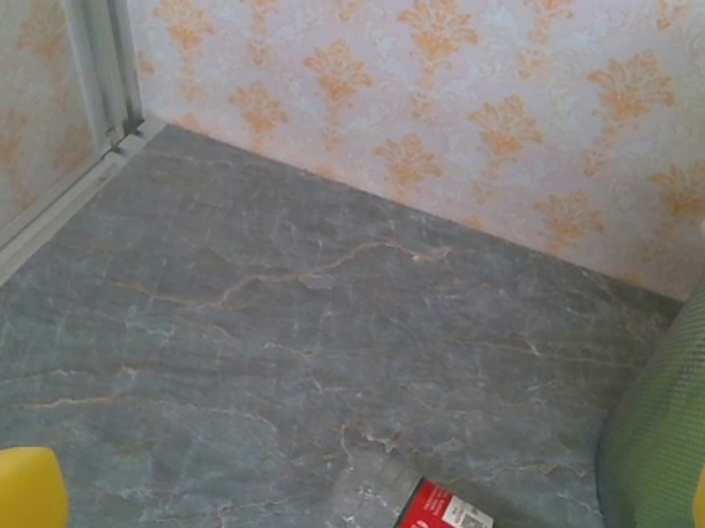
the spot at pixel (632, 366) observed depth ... 471mm
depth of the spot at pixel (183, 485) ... 381mm
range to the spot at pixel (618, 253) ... 520mm
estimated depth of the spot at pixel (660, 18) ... 390mm
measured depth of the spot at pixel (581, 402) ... 446mm
